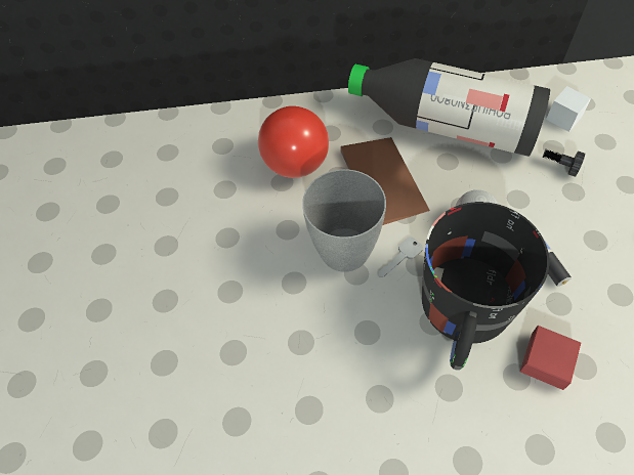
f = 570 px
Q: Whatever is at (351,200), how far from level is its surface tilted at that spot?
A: 82 deg.
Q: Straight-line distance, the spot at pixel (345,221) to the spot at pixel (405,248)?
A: 6 centimeters.
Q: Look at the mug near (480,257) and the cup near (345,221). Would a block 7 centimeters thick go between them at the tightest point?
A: No.
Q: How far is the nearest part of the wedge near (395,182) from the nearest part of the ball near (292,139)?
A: 2 centimeters.
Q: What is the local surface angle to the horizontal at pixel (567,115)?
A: 89 deg.
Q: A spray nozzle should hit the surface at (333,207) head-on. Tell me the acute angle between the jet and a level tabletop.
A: 10 deg.
